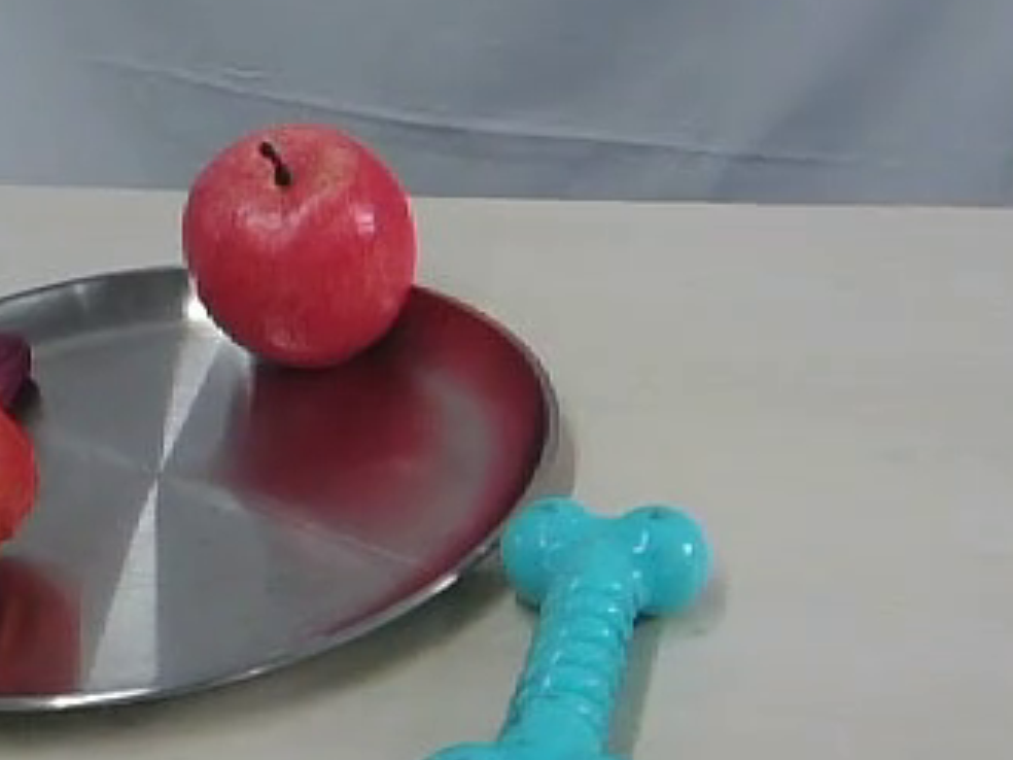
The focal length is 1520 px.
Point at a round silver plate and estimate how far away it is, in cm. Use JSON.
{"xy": [239, 514], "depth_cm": 48.9}
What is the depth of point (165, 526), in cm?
48.4
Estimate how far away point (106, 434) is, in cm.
53.4
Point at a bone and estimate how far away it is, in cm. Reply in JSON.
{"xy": [597, 576], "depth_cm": 41.3}
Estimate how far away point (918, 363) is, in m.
0.560
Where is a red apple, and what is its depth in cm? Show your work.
Pixel: (294, 220)
Endpoints: (215, 158), (385, 328)
Apparent span = sqrt((385 - 215)**2 + (328 - 158)**2) = 240 px
Actual span ~ 8.2 cm
Depth = focal length * actual span / apparent span = 1520 * 8.2 / 240 = 51.9 cm
